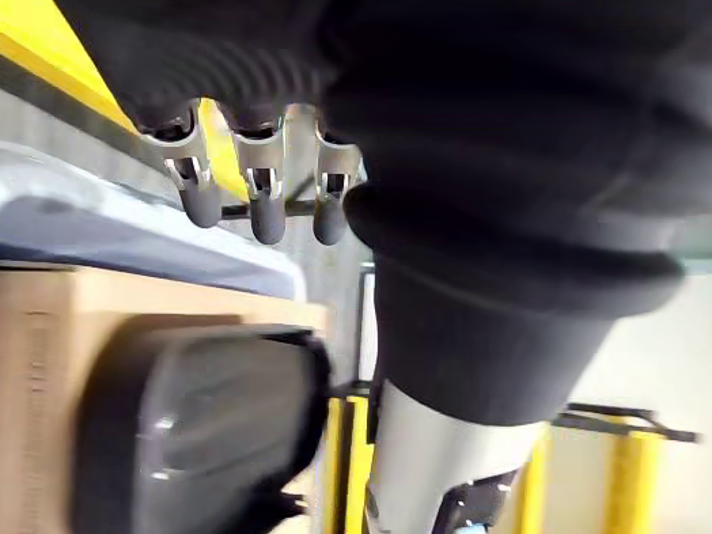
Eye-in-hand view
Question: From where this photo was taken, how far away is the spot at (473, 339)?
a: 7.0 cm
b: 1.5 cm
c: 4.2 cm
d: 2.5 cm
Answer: a

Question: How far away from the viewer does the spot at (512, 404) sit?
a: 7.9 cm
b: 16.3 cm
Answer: a

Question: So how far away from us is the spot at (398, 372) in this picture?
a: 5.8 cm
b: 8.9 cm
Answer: b

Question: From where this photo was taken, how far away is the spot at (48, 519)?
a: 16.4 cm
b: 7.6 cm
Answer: a

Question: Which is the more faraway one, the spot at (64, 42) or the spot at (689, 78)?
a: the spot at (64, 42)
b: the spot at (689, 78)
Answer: a

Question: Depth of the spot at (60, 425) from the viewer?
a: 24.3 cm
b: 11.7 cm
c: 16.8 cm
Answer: c

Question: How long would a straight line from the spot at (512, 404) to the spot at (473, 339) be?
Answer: 1.9 cm

